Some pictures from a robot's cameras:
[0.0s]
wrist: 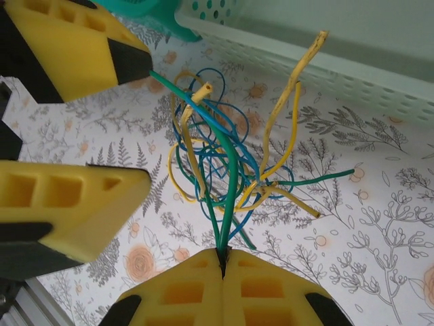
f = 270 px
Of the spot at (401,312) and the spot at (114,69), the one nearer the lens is the spot at (114,69).
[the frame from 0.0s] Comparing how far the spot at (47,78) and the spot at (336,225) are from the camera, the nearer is the spot at (47,78).
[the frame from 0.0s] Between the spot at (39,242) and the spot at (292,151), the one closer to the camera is the spot at (39,242).
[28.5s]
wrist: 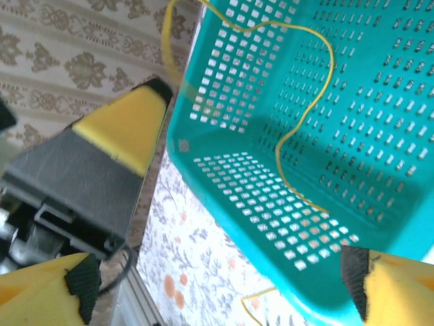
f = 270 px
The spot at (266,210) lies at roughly 23.6 centimeters from the camera.
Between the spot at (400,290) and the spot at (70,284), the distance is 9.0 centimeters.
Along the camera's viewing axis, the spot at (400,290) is 6.6 centimeters out.
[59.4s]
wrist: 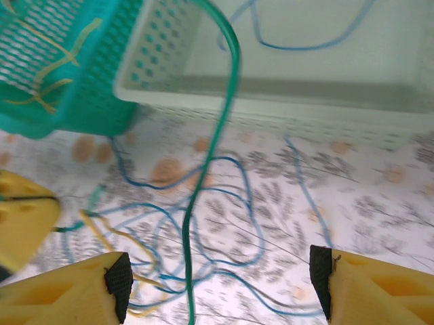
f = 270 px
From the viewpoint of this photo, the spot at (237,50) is 29.4 centimeters away.
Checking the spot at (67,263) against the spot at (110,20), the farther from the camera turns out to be the spot at (67,263).
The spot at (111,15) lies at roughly 23.7 centimeters from the camera.
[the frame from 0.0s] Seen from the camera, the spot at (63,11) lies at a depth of 12.3 centimeters.
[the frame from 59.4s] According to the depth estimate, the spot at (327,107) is 16.5 centimeters from the camera.
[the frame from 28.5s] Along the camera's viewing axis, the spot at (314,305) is 15.7 centimeters out.
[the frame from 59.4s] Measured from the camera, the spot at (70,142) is 37.4 centimeters away.
